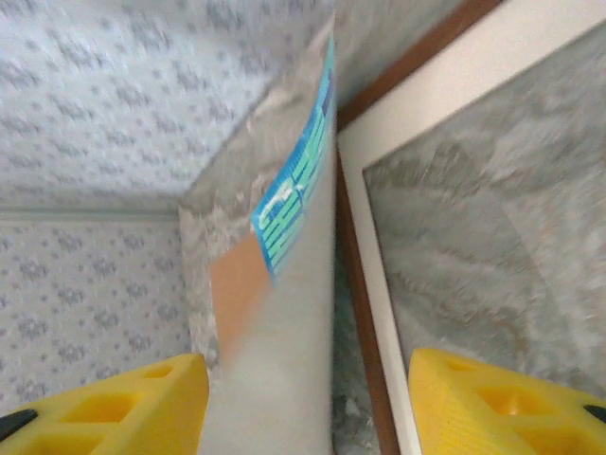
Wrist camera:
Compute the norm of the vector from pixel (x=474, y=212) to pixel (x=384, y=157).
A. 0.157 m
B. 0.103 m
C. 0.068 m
B
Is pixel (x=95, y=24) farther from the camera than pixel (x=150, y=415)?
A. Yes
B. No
A
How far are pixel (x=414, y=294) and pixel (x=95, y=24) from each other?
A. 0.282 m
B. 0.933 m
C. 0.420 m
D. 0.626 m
C
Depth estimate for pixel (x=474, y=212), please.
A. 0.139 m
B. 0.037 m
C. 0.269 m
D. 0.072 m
C
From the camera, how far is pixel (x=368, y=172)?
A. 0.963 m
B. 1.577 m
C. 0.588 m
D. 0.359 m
D
